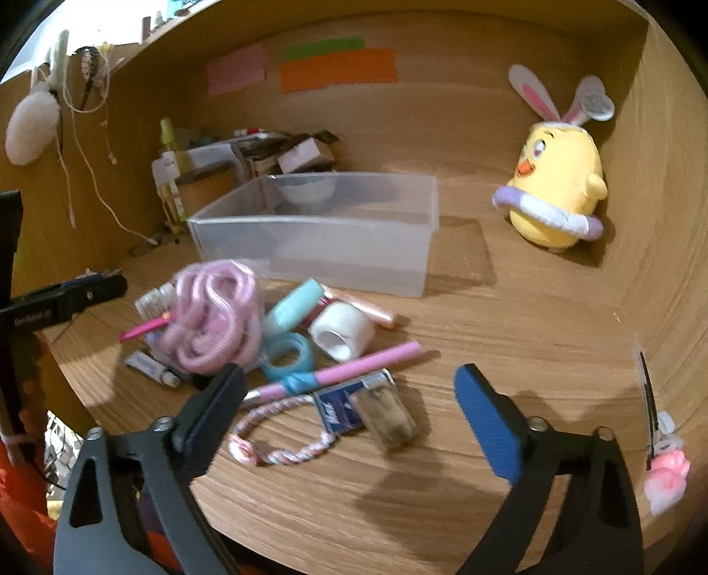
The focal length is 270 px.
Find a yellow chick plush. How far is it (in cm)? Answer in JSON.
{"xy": [559, 168], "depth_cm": 21.9}
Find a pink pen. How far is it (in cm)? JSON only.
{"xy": [305, 382], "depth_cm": 16.4}
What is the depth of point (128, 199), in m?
0.376
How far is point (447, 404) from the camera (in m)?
0.159
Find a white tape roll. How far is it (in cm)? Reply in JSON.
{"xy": [343, 330], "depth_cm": 17.6}
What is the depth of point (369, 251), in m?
0.228
